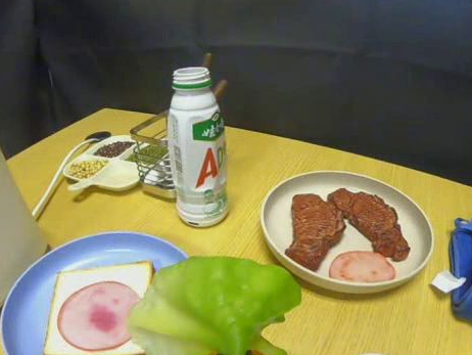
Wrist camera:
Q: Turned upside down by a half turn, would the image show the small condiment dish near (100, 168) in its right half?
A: yes
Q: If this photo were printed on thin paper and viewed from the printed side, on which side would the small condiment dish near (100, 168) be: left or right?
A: left
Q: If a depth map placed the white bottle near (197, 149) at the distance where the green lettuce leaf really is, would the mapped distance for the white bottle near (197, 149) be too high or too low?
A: too low
